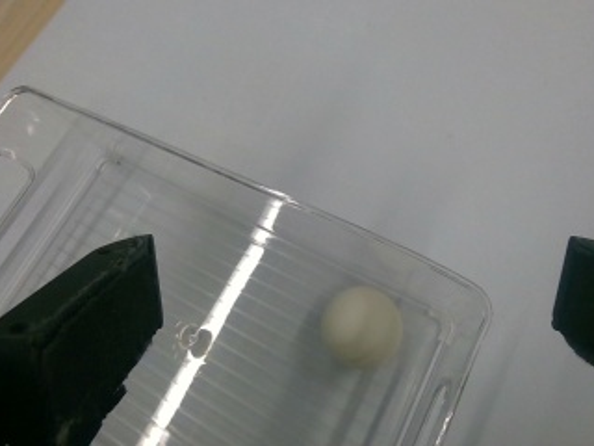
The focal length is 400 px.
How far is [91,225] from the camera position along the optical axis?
0.919 ft

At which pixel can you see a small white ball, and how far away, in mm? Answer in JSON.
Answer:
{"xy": [361, 327], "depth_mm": 200}

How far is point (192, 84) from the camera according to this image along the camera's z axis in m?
0.300

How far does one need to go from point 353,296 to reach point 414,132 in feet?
0.392

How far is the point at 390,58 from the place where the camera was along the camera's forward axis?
0.912ft

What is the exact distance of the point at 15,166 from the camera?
1.007 ft

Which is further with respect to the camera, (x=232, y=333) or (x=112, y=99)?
(x=112, y=99)

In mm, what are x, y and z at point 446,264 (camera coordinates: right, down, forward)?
(88, 25, 231)

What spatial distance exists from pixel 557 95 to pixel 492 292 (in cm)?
13.8

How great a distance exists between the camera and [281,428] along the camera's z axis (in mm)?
221

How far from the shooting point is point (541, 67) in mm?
257

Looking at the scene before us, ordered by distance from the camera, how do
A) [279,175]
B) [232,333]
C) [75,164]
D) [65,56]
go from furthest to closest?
1. [65,56]
2. [75,164]
3. [279,175]
4. [232,333]

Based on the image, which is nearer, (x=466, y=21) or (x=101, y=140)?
(x=466, y=21)

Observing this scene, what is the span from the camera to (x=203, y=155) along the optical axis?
28.2 centimetres

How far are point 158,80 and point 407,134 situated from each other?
188 mm

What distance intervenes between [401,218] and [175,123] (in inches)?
6.79

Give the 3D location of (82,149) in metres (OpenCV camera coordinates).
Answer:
(-0.155, -0.053, 0.300)

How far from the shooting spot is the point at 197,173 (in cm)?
27.7
